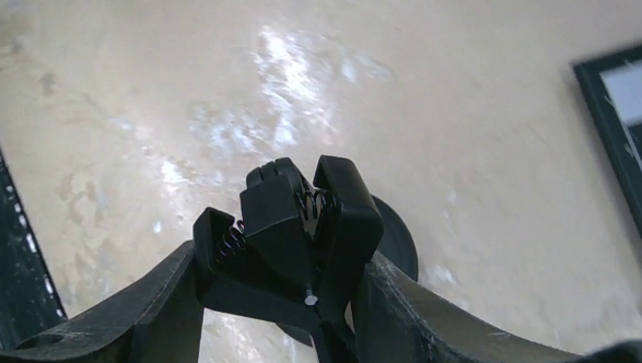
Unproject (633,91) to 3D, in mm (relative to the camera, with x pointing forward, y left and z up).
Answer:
(333, -208, 60)

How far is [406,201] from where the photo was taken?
0.363 m

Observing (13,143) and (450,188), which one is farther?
(13,143)

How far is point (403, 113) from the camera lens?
1.231ft

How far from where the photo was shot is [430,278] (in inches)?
13.80

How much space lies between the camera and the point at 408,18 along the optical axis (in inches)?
15.29

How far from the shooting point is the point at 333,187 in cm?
12.7

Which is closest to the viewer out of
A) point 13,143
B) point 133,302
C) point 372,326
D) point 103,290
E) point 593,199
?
point 133,302

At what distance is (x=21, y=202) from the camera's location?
412 millimetres

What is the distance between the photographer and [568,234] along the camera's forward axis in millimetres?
342

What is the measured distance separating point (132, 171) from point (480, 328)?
1.223 ft

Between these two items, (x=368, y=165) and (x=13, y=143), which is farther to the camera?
(x=13, y=143)

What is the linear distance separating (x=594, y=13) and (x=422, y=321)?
1.207 feet

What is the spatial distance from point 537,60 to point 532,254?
0.470 feet

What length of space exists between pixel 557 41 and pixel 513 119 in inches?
2.67

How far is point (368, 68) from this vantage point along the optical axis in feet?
1.266

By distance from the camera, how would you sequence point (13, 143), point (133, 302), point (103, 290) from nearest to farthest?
point (133, 302) < point (103, 290) < point (13, 143)

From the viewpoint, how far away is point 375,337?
0.107 metres

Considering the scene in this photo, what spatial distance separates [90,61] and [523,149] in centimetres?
37.8

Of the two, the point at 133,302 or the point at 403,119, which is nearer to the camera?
the point at 133,302

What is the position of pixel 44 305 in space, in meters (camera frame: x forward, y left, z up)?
(0.389, 0.240, -0.108)

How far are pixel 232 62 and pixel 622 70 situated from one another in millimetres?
289

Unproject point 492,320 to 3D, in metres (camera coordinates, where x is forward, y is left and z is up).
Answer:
(0.339, -0.120, -0.098)
